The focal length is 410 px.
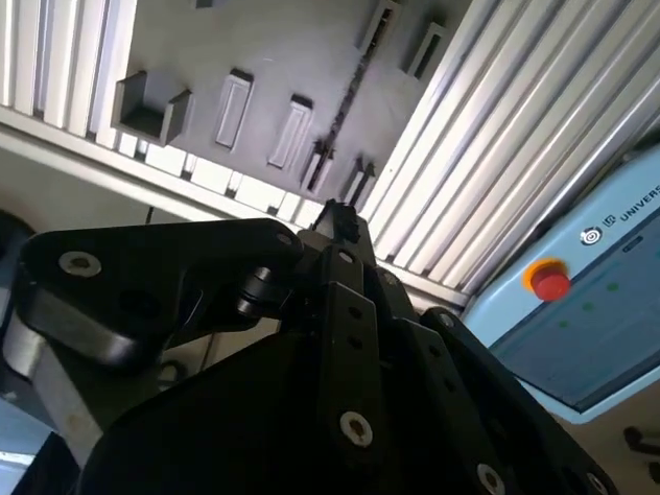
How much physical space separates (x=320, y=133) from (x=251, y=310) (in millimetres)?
238

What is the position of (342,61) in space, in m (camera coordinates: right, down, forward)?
(0.009, -0.133, 0.293)

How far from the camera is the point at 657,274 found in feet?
1.20

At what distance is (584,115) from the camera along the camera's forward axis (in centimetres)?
32.0

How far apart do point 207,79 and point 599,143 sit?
1.025 ft

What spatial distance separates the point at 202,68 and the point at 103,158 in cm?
12.1

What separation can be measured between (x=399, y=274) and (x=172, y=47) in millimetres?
271

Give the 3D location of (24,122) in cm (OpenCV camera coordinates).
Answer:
(-24.5, -10.0, 32.6)

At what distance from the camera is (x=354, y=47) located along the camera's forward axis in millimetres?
289

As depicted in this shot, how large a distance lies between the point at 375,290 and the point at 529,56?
0.27 meters

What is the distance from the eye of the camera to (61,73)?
0.31m

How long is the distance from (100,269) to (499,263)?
0.38 m

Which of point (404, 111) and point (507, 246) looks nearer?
point (404, 111)

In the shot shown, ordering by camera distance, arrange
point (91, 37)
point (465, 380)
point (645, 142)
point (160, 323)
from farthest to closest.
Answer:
1. point (645, 142)
2. point (91, 37)
3. point (465, 380)
4. point (160, 323)

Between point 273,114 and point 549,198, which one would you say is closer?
point 273,114

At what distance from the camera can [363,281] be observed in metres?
0.12

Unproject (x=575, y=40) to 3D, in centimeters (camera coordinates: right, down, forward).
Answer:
(17.6, -14.8, 29.2)

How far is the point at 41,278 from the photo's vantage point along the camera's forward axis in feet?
0.21

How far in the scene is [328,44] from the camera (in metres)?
0.29

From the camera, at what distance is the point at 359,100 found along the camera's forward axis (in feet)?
1.01

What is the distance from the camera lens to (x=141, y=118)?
0.30m

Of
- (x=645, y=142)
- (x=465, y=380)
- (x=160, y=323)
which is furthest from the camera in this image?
(x=645, y=142)

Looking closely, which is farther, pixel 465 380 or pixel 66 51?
pixel 66 51
